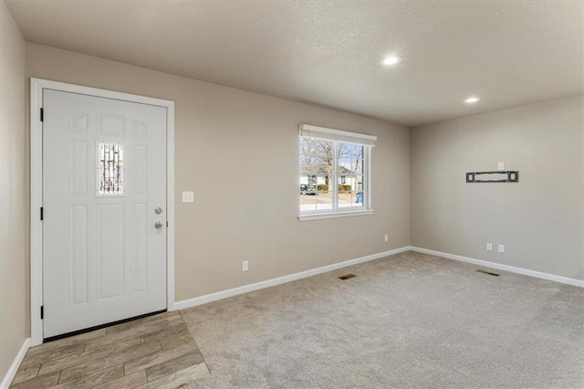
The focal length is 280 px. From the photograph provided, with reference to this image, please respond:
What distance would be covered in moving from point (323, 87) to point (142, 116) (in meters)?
1.99

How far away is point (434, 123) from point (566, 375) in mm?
4176

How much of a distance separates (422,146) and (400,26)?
373cm

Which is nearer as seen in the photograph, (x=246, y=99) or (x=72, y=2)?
(x=72, y=2)

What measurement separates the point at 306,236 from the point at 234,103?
203cm

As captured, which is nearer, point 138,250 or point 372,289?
point 138,250

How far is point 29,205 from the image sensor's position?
227cm

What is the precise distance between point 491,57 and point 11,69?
12.5 feet

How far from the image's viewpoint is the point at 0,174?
1.74 meters

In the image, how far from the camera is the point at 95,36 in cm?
220

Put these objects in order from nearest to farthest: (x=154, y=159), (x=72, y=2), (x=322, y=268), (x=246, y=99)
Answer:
(x=72, y=2)
(x=154, y=159)
(x=246, y=99)
(x=322, y=268)

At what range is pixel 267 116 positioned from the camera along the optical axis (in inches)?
143

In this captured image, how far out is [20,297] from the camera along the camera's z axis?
83.7 inches

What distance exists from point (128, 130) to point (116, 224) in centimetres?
90

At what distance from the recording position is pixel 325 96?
364cm

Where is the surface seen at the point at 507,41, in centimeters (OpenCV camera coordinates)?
(174, -123, 225)

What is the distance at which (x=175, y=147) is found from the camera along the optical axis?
2943mm

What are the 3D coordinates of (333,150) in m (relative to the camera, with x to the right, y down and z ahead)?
(0.67, -0.71, 4.47)

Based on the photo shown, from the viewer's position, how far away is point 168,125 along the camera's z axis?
9.52ft

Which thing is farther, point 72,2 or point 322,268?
point 322,268

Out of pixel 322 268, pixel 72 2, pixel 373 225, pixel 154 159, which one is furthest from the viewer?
pixel 373 225

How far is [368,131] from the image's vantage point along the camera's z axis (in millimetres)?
4820

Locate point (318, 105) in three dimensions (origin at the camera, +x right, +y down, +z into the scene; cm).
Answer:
(38, -129, 406)
